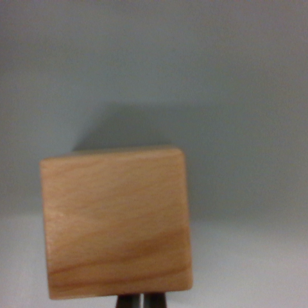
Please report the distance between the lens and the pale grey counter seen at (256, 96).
6.3 inches
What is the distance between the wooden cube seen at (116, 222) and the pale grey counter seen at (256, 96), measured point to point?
3.2 inches
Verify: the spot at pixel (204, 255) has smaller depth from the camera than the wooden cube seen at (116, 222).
No
